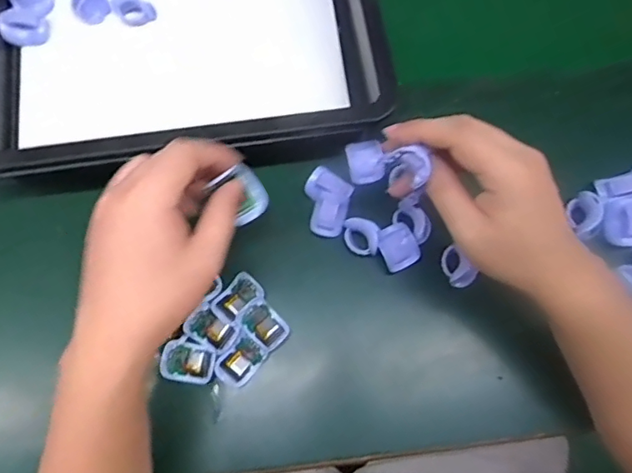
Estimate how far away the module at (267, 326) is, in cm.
44.4
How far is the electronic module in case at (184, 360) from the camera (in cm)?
43.6
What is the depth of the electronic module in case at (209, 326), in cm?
44.4
